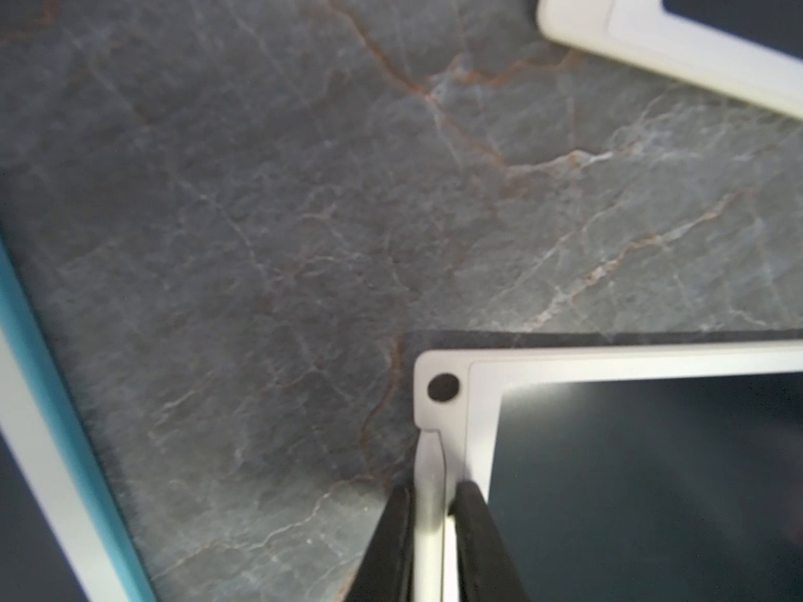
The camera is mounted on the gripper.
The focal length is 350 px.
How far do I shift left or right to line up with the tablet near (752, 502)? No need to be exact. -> 0.10 m to the right.
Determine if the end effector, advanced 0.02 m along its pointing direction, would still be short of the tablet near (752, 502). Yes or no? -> No.
